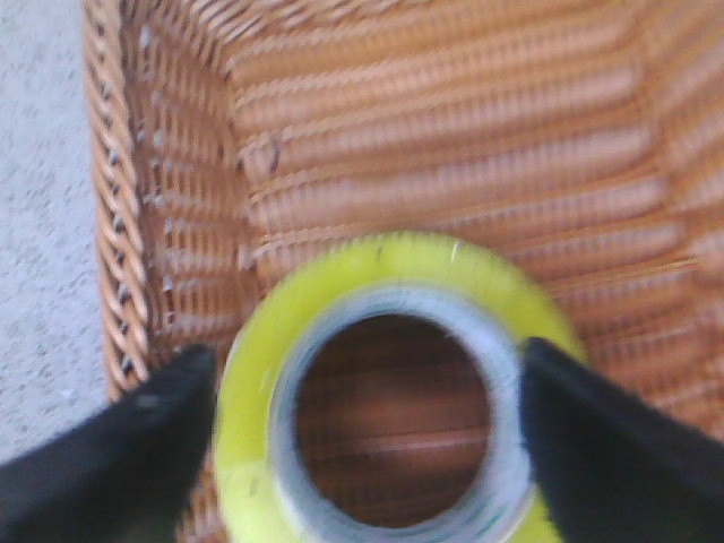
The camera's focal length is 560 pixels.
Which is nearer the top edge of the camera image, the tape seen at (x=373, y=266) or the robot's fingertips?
The tape seen at (x=373, y=266).
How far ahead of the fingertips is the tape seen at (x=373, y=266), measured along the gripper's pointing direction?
7.0 cm forward.
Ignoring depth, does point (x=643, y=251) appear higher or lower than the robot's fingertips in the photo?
Higher.
